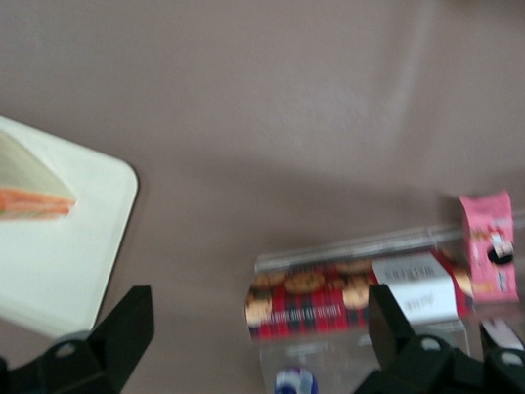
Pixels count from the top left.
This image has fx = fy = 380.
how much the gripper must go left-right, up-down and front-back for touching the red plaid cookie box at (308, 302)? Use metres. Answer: Right: 0.030 m, down: 0.126 m, forward: 0.225 m.
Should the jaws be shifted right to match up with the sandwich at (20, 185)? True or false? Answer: False.
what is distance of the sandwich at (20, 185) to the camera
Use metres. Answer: 0.460 m.
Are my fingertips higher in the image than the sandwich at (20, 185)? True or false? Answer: False.
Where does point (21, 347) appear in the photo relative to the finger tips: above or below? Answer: Below.
